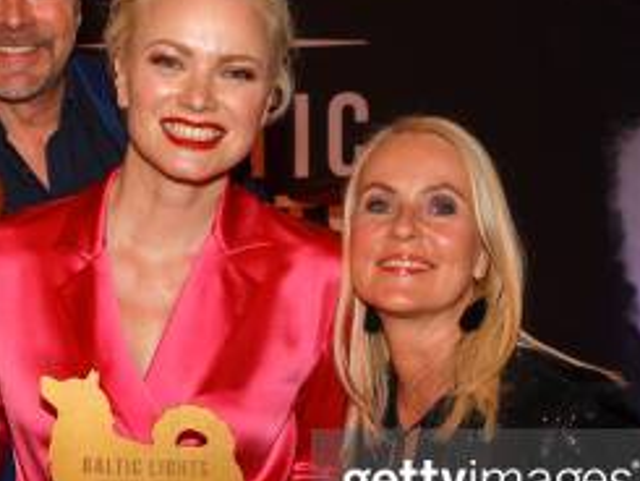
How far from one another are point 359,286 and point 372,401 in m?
0.17

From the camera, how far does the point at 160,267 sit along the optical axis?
219 centimetres

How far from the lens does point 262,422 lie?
2110mm

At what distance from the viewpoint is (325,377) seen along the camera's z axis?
7.07 ft

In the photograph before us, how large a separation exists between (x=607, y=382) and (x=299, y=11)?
5.34 meters

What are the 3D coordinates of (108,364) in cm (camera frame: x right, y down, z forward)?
(-31, 18, 209)

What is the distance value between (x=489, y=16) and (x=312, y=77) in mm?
909

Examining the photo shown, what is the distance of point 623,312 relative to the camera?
7.31 metres

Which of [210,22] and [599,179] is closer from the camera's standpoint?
[210,22]

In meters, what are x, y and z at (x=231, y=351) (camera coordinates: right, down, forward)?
(-0.13, 0.16, 2.11)

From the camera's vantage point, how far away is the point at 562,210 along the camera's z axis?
23.9 feet

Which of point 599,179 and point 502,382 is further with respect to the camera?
point 599,179

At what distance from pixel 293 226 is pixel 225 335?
228mm

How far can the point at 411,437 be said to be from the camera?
6.62ft

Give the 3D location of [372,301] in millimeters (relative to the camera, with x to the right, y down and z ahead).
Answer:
(73, 87, 2074)

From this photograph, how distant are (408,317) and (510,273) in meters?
0.15

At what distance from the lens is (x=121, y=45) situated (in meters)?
2.17

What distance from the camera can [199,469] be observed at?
6.38 ft

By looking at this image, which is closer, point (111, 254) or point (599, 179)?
point (111, 254)

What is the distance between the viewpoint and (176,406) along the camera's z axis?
2.04 metres

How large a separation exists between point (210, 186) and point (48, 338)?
34 centimetres
